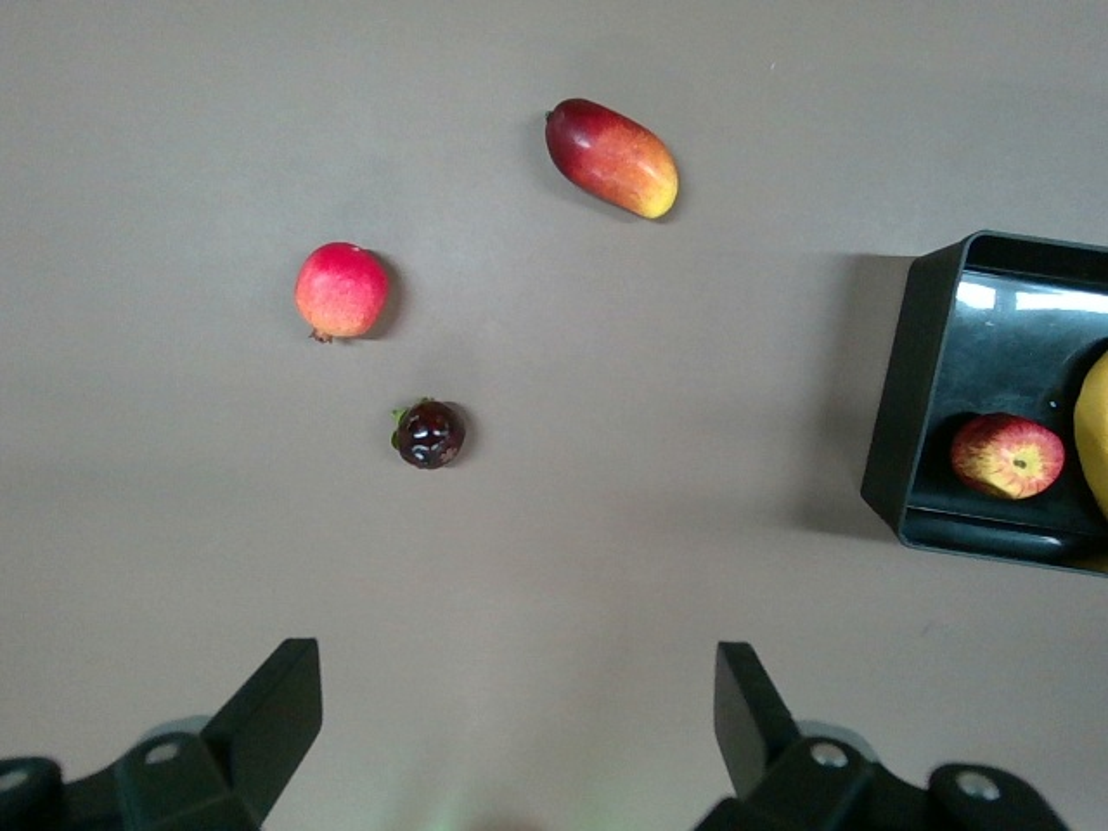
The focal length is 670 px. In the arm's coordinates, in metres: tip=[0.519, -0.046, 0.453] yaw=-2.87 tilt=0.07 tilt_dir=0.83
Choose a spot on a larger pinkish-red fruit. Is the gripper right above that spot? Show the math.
Larger pinkish-red fruit: at (340, 295)
Spot straight below the gripper: (576, 429)
Offset right in the picture ~ -0.187 m
Offset up in the picture ~ 0.122 m
Picture right, in the arm's axes = (cos(yaw), sin(yaw)) = (cos(-2.87), sin(-2.87)) = (-0.963, -0.268)
Picture up, in the arm's axes = (-sin(yaw), cos(yaw)) = (0.268, -0.963)
Move = offset right * picture right + offset up * picture up = -0.187 * (-0.963, -0.268) + 0.122 * (0.268, -0.963) = (0.213, -0.067) m
Goal = tip + move = (0.519, -0.046) + (0.213, -0.067) = (0.732, -0.113) m
Distance to move = sqrt(0.213**2 + (-0.067)**2) = 0.223 m
Lined up (within 0.02 m)? 0.223 >= 0.02, so no
